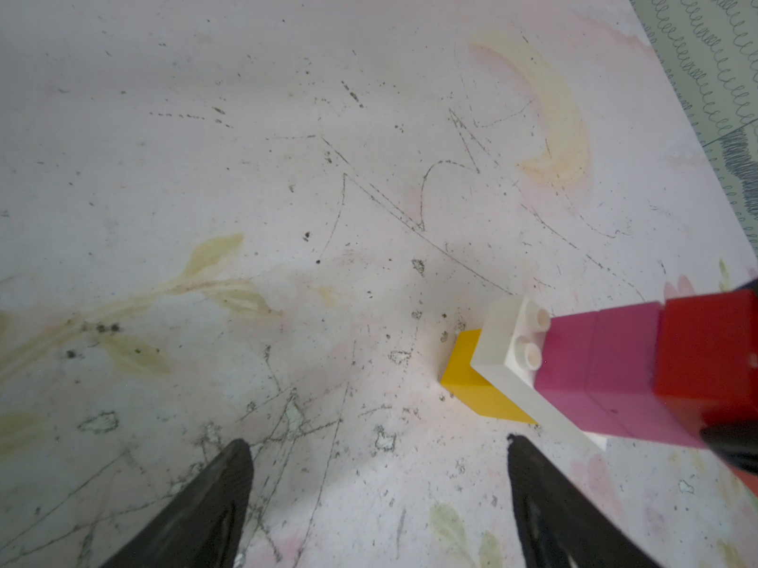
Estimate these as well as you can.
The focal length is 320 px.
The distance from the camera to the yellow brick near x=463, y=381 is 15.8 cm.
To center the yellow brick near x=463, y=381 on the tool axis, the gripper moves 4.1 cm right and 2.7 cm down.
